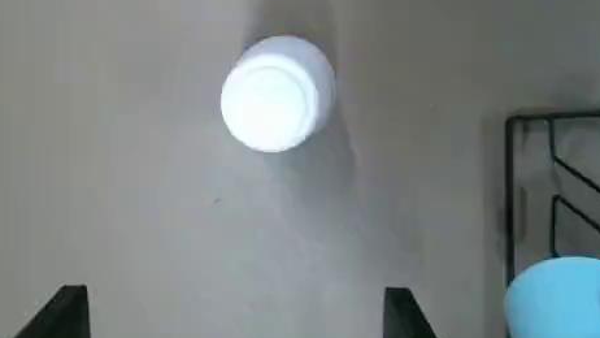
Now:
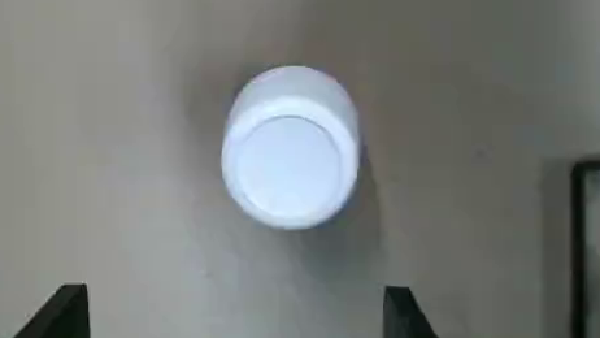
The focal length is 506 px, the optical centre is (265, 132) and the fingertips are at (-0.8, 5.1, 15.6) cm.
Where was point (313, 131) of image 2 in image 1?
[285, 78]
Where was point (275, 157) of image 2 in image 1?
[257, 98]
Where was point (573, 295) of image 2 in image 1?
[505, 228]
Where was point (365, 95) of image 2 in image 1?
[344, 61]
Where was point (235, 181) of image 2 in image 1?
[227, 118]
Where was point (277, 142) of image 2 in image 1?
[257, 86]
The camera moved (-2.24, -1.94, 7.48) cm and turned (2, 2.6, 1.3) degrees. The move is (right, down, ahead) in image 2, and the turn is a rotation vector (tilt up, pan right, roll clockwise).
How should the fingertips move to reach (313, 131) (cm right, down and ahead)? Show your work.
Same point in image 1: (285, 78)
Lens distortion: small
Corrected for the turn = (285, 78) rotated by (-2, -2.6, -1.3) degrees = (261, 96)
Disparity in x = 261 - 313 = -52 px
Pixels from centre = 261 - 265 = -4 px
Depth = (focal length * move right - pixels from centre * move ahead) / disparity = (506 * (-2.24) - (-4) * 7.48) / (-52) = (-1133.44 - (-29.92)) / (-52) = -1103.52 / (-52) = 21.2 cm
Right of the camera = (x - centre x) * depth / focal length = (313 - 265) * 21.2 / 506 = 2.0 cm
Down from the camera = (y - centre y) * depth / focal length = (131 - 132) * 21.2 / 506 = 0.0 cm
From the fingertips = (right, down, depth) - fingertips = (2.0, 0.0, 21.2) - (-0.8, 5.1, 15.6) = (2.8, -5.1, 5.6) cm
Would closing now pinch that exact spot? no
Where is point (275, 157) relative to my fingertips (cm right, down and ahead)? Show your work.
Same point in image 1: (257, 98)
Lens distortion: small
Corrected for the turn = (257, 98) rotated by (-2, -2.6, -1.3) degrees = (233, 116)
Disparity in x = 233 - 275 = -42 px
Pixels from centre = 233 - 265 = -32 px
Depth = (focal length * move right - pixels from centre * move ahead) / disparity = (506 * (-2.24) - (-32) * 7.48) / (-42) = (-1133.44 - (-239.36)) / (-42) = -894.08 / (-42) = 21.3 cm
Right of the camera = (x - centre x) * depth / focal length = (275 - 265) * 21.3 / 506 = 0.4 cm
Down from the camera = (y - centre y) * depth / focal length = (157 - 132) * 21.3 / 506 = 1.1 cm
From the fingertips = (right, down, depth) - fingertips = (0.4, 1.1, 21.3) - (-0.8, 5.1, 15.6) = (1.2, -4.0, 5.7) cm
Would closing now pinch that exact spot? no
